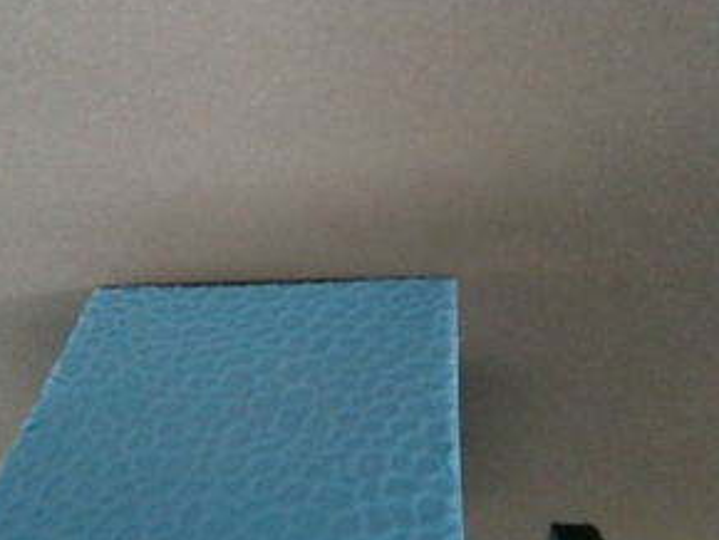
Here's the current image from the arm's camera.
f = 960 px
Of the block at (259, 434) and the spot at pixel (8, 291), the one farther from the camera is the spot at pixel (8, 291).
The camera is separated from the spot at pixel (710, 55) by 12.6 centimeters.
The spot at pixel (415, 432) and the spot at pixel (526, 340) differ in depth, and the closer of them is the spot at pixel (415, 432).
